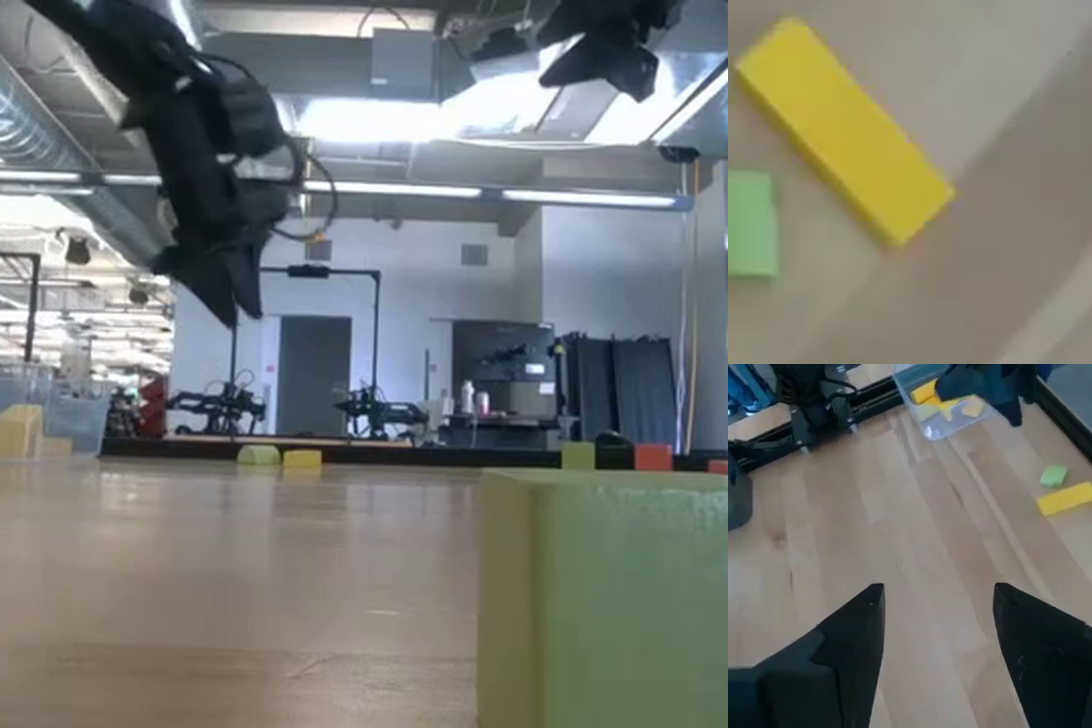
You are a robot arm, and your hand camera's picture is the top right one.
Operator: Distance from camera to the spot at (845, 154): does it exceed 100 mm? (yes/no)
Robot: yes
Operator: Tell me the distance from the viewpoint to the spot at (763, 202). Answer in millimeters. Use a full sentence.
Robot: The spot at (763, 202) lies at roughly 231 mm from the camera.
Operator: Distance of the spot at (843, 127) from the lens? Answer in millimeters. Use a full sentence.
Robot: In camera coordinates, the spot at (843, 127) has a depth of 238 mm.
Operator: dist the spot at (1032, 137) to the spot at (887, 15)? Answer in millimeters. Use a full sentence.
Robot: The real-world distance between the spot at (1032, 137) and the spot at (887, 15) is approximately 61 mm.
